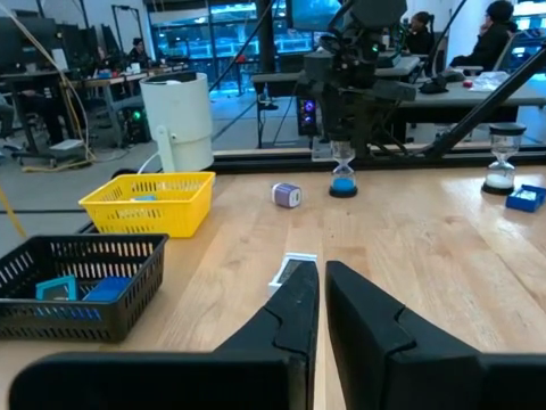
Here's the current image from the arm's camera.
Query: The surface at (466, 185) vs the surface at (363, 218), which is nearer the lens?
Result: the surface at (363, 218)
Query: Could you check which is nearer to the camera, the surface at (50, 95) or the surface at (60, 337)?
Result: the surface at (60, 337)
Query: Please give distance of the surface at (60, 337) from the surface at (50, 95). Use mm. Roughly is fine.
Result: 3959 mm
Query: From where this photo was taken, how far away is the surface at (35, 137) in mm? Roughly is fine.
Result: 3700 mm
